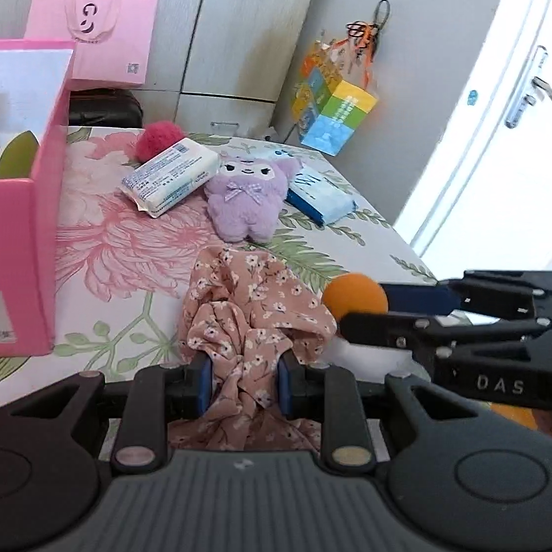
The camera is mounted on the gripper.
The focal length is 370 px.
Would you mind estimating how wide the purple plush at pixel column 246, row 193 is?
About 64 mm.
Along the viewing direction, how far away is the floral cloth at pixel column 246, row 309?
147 mm.
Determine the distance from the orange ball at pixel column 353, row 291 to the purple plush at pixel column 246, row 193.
About 137 mm, straight-line.
